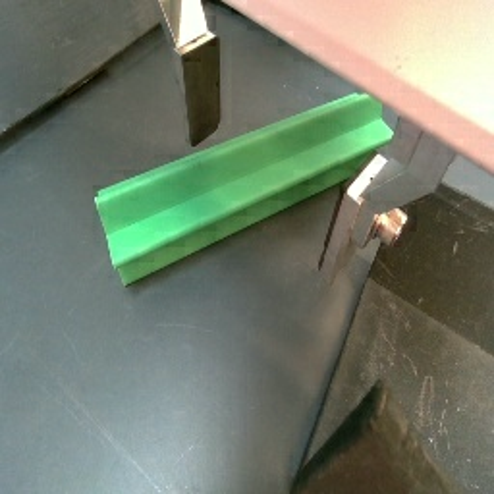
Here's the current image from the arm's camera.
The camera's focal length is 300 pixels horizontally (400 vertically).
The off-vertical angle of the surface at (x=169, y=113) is 90°.
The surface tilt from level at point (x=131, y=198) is 68°.
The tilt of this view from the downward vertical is 38°.
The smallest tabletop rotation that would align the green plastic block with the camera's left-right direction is 27°.
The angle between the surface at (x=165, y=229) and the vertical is 86°.
